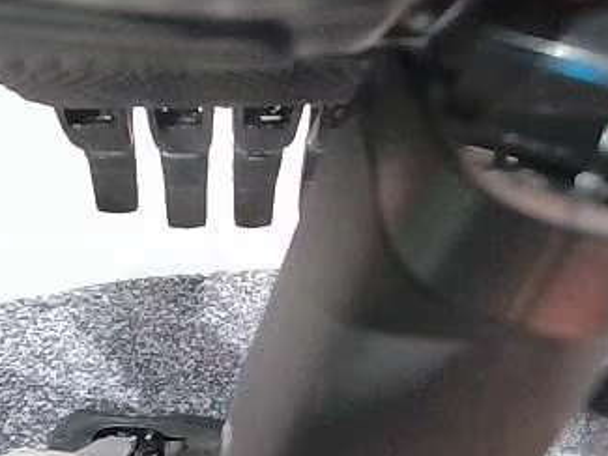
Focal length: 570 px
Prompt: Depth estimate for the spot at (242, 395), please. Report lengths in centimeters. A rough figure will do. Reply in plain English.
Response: The camera sees the spot at (242, 395) at a depth of 8 centimeters.

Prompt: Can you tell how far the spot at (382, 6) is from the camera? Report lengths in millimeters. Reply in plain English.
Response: The spot at (382, 6) appears at a camera distance of 57 millimeters.

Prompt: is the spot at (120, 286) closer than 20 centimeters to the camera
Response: Nope.

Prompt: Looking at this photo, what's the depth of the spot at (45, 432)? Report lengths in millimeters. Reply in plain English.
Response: The spot at (45, 432) appears at a camera distance of 445 millimeters.

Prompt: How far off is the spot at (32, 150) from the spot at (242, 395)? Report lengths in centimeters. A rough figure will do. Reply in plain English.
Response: The 3D distance between the spot at (242, 395) and the spot at (32, 150) comes to 49 centimeters.

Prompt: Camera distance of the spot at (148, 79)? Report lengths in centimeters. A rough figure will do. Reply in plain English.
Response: The spot at (148, 79) appears at a camera distance of 7 centimeters.

